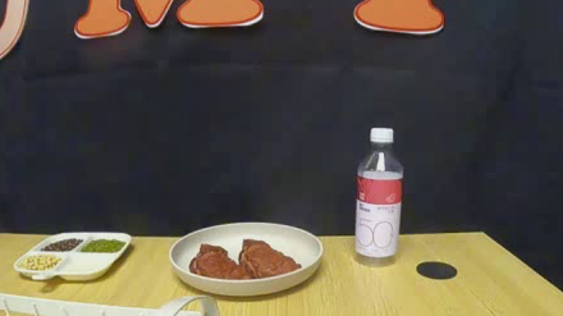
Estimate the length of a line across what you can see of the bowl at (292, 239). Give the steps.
True span ≈ 18.9 cm
Edge pixels: (170, 259), (320, 259)
Span in pixels = 320 − 170 = 150 px
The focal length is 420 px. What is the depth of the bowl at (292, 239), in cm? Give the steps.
Distance = focal length × true span / span in pixels = 420 × 18.9 / 150 = 52.9 cm
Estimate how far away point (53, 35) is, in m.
0.586
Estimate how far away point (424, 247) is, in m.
0.582
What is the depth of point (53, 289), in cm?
41.3
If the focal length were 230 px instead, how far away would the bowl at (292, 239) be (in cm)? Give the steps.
Distance = focal length × true span / span in pixels = 230 × 18.9 / 150 = 29.0 cm
